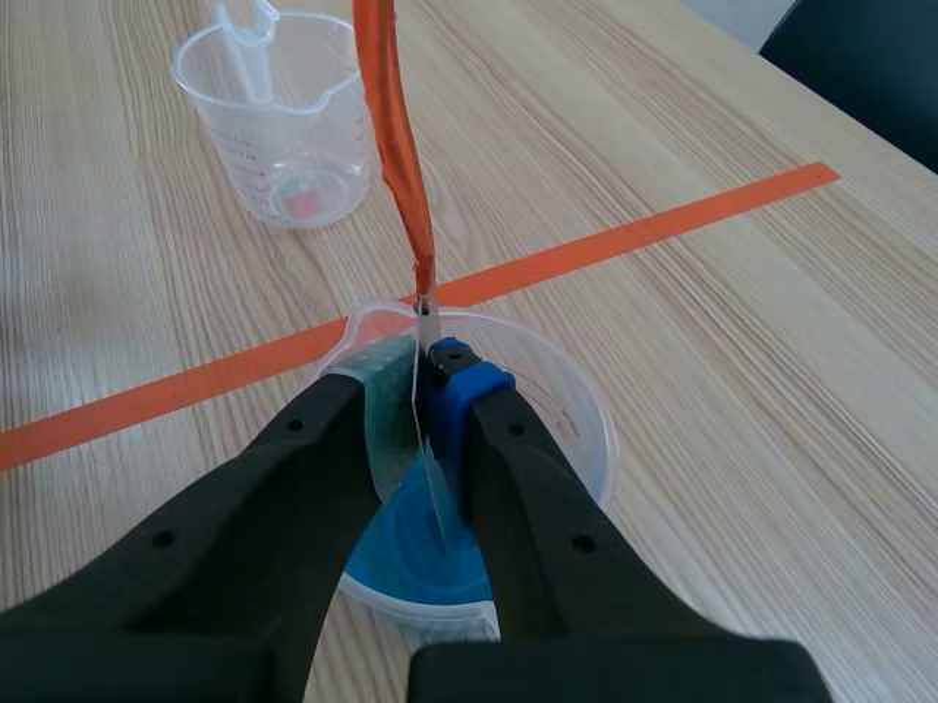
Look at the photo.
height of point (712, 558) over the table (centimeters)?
0.0 centimetres
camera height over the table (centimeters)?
23.1 centimetres
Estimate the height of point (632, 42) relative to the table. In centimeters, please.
0.0 centimetres
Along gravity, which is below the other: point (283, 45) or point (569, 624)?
point (283, 45)
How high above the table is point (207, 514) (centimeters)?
16.4 centimetres
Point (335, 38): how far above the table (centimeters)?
7.8 centimetres
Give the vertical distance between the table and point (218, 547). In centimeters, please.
16.5 centimetres
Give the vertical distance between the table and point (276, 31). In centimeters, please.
7.8 centimetres
